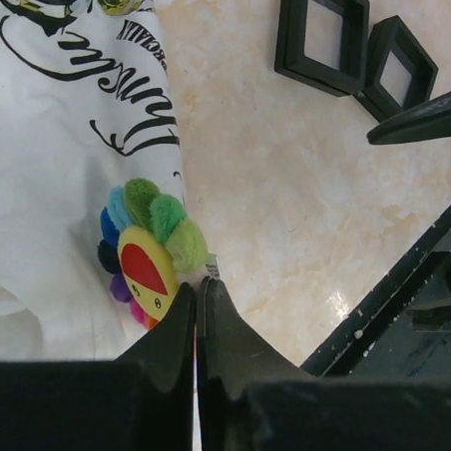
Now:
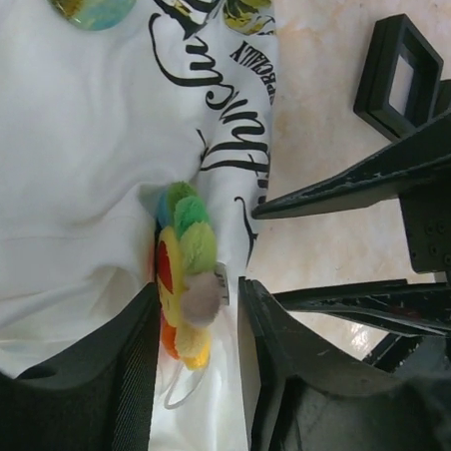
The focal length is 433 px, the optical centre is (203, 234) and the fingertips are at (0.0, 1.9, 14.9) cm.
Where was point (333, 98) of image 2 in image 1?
[247, 62]
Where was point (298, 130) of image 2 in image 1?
[211, 100]
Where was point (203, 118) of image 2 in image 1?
[100, 105]
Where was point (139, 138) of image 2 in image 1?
[26, 139]
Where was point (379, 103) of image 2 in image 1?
[294, 57]
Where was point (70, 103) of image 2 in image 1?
out of view
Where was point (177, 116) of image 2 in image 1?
[72, 109]
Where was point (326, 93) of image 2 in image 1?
[238, 58]
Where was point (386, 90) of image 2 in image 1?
[299, 43]
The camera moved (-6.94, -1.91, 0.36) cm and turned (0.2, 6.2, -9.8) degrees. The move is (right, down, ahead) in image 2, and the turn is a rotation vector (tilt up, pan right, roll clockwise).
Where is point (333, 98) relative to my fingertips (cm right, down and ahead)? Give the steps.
Same point in image 1: (247, 62)
Lens distortion: small
Without the rotation = (247, 62) rotated by (-0.2, -6.2, 9.8) degrees = (228, 71)
Disparity in x = 228 - 333 = -105 px
Pixels from centre = 228 - 203 = 25 px
Depth = (focal length * move right - pixels from centre * move ahead) / disparity = (433 * (-6.94) - 25 * 0.36) / (-105) = (-3005.02 - 9) / (-105) = -3014.02 / (-105) = 28.7 cm
Right of the camera = (x - centre x) * depth / focal length = (333 - 203) * 28.7 / 433 = 8.6 cm
Down from the camera = (y - centre y) * depth / focal length = (98 - 234) * 28.7 / 433 = -9.0 cm
From the fingertips = (right, down, depth) - fingertips = (8.6, -9.0, 28.7) - (0.0, 1.9, 14.9) = (8.6, -10.9, 13.8) cm
Between the fingers? no
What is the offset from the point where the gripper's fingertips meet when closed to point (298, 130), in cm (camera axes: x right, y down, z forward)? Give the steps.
Same point in image 1: (211, 100)
Lens distortion: small
Without the rotation = (211, 100) rotated by (-0.2, -6.2, 9.8) degrees = (187, 101)
Disparity in x = 187 - 298 = -111 px
Pixels from centre = 187 - 203 = -16 px
Depth = (focal length * move right - pixels from centre * move ahead) / disparity = (433 * (-6.94) - (-16) * 0.36) / (-111) = (-3005.02 - (-5.76)) / (-111) = -2999.26 / (-111) = 27.0 cm
Right of the camera = (x - centre x) * depth / focal length = (298 - 203) * 27.0 / 433 = 5.9 cm
Down from the camera = (y - centre y) * depth / focal length = (130 - 234) * 27.0 / 433 = -6.5 cm
From the fingertips = (right, down, depth) - fingertips = (5.9, -6.5, 27.0) - (0.0, 1.9, 14.9) = (5.9, -8.4, 12.1) cm
Between the fingers? no
